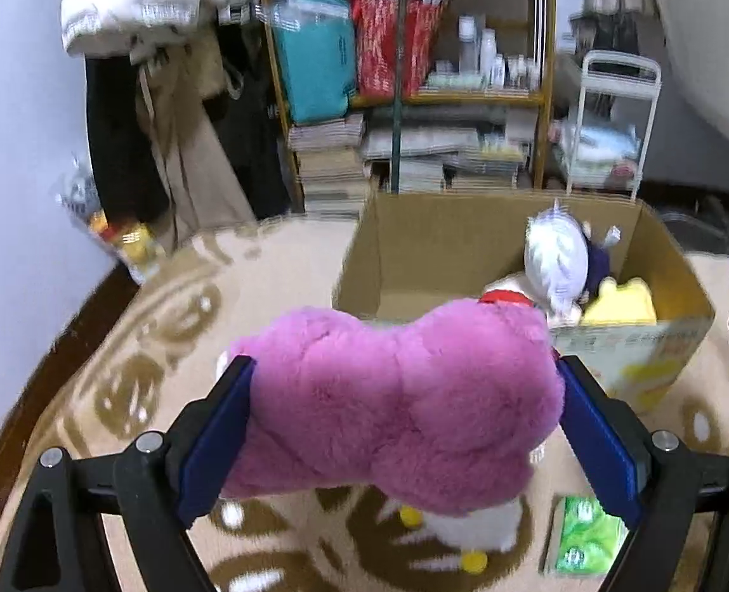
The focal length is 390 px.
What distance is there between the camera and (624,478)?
6.1 centimetres

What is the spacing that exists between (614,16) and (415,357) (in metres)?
0.91

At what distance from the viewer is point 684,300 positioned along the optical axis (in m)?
0.21

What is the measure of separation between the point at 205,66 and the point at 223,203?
0.38 meters

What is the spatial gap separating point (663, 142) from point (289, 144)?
125.9cm

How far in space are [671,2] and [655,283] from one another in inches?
34.00

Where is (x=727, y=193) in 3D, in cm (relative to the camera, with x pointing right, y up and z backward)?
(143.3, 36.7, -101.1)

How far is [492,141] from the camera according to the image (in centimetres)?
96.2

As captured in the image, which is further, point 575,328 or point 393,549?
point 393,549

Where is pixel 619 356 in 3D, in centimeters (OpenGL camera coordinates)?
(15.3, -4.1, -20.0)

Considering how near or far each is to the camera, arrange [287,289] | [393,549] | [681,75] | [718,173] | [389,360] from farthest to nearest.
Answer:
[718,173] > [681,75] > [287,289] > [393,549] > [389,360]

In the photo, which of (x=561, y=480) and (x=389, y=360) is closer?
(x=389, y=360)

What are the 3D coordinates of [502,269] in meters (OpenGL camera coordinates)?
(0.125, 0.023, -0.341)

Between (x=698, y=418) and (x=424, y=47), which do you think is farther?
(x=424, y=47)

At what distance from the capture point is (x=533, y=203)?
29.5 centimetres

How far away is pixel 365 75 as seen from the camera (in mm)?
847

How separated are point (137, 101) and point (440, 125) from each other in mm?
801

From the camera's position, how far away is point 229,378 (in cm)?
10.0

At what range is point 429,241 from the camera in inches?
13.17

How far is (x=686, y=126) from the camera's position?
92.4 cm

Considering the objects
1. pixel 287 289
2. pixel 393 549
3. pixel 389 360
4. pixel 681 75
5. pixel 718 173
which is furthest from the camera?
pixel 718 173

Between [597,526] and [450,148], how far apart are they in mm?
955

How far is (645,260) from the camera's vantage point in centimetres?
27.2
